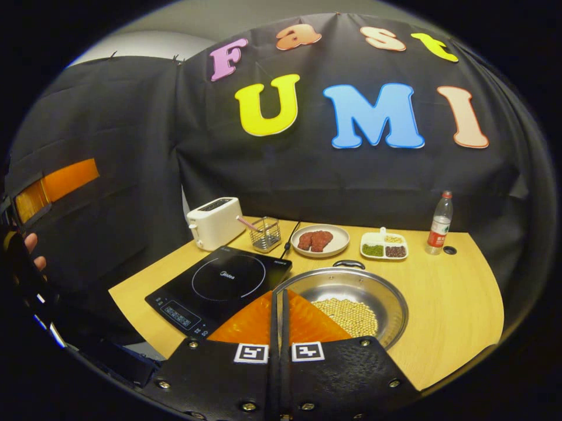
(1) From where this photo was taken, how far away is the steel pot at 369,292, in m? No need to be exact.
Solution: Its depth is about 0.34 metres.
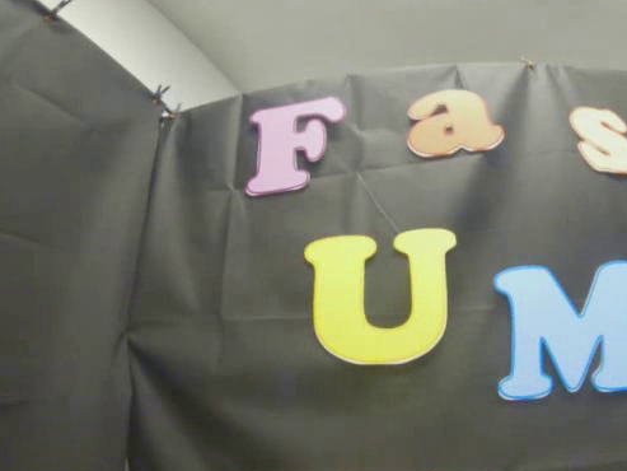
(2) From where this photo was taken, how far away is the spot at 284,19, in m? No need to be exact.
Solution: Its depth is about 2.52 metres.
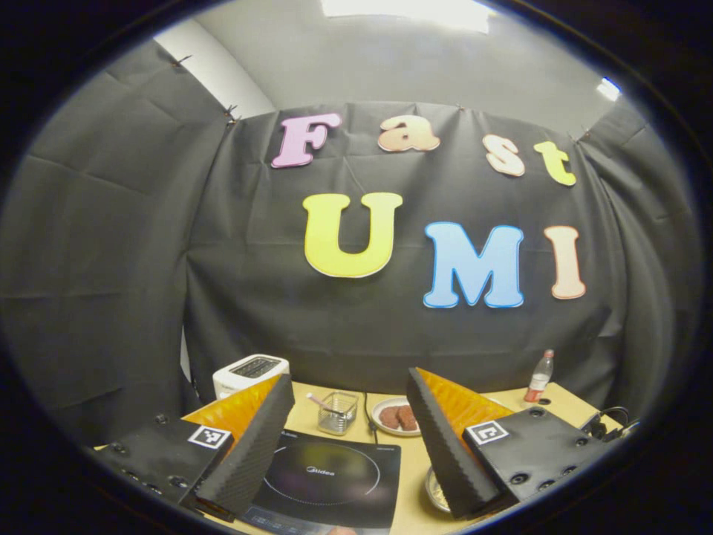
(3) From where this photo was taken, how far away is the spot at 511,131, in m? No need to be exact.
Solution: Its depth is about 0.80 metres.
